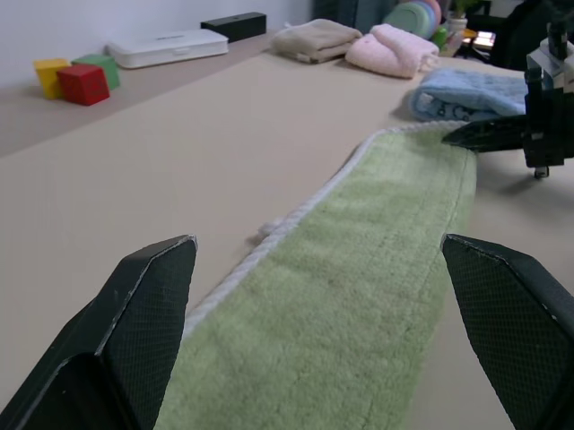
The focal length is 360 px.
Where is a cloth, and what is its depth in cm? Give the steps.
Position in the image: (358, 270)
Endpoints: (246, 258), (439, 315)
Apparent size = √((439 - 246)² + (315 - 258)²) = 201 px
Physical size ≈ 12.4 cm
Depth = focal length × physical size / apparent size = 360 × 12.4 / 201 = 22.2 cm
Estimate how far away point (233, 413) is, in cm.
15.9
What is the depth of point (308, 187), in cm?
31.4
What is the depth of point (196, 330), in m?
0.193
